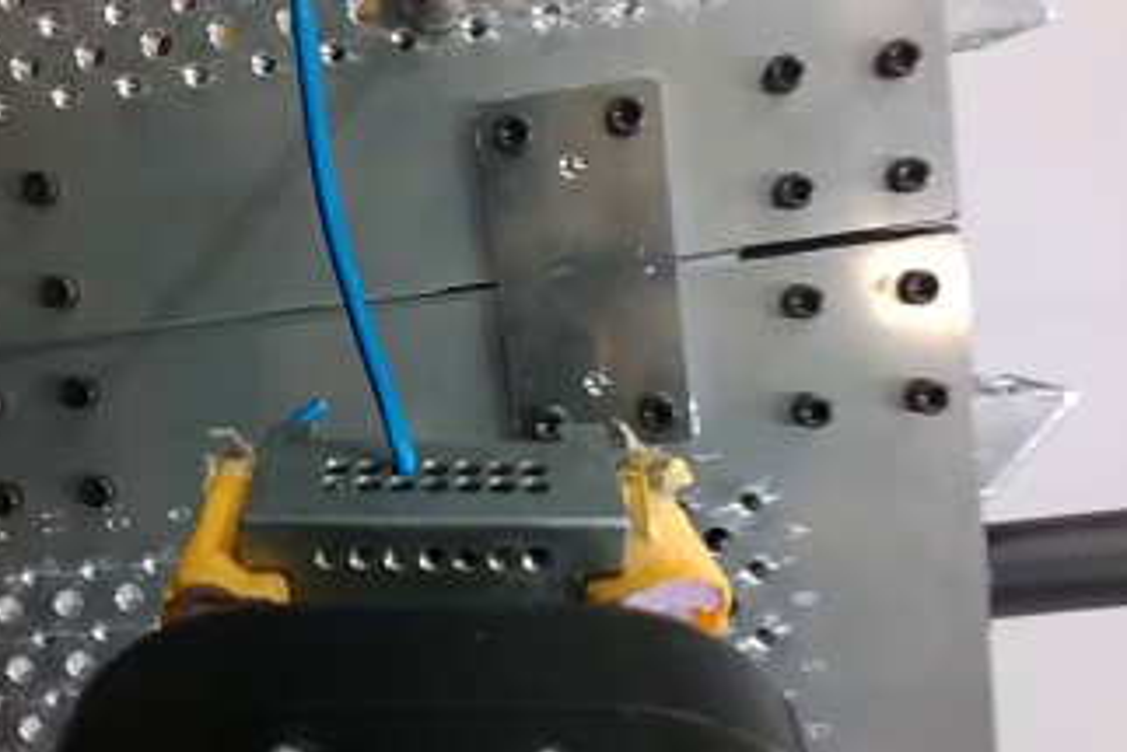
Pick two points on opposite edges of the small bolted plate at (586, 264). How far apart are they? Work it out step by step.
Actual size ≈ 5.4 cm
Edges: (493, 278), (674, 258)
Size in pixels = √((674 - 493)² + (278 - 258)²) = 182 px
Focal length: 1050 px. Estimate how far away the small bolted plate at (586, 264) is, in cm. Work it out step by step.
Depth = focal length · actual size / size in pixels = 1050 · 5.4 / 182 = 31.2 cm
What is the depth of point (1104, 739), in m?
0.355
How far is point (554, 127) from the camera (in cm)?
30.9
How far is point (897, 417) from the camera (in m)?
0.314
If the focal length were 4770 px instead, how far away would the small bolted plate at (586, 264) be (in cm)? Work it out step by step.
Depth = focal length · actual size / size in pixels = 4770 · 5.4 / 182 = 141.5 cm
